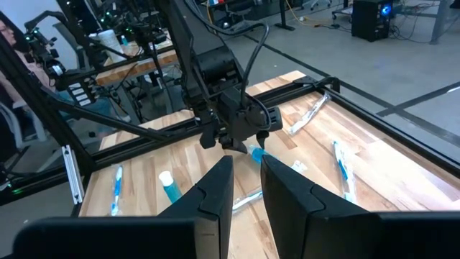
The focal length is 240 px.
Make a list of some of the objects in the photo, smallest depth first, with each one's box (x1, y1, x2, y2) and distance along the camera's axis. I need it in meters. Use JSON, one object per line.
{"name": "wooden table", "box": [80, 71, 460, 258], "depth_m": 0.438}
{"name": "clear plastic wrapper", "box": [333, 141, 357, 204], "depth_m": 0.502}
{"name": "clear plastic wrapper", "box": [110, 164, 123, 216], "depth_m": 0.517}
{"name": "clear plastic wrapper", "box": [288, 93, 331, 135], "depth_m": 0.634}
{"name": "wooden table", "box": [96, 40, 178, 86], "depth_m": 1.514}
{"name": "white paper roll", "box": [98, 29, 126, 63], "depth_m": 1.634}
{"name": "black computer tower", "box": [351, 0, 392, 42], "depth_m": 3.006}

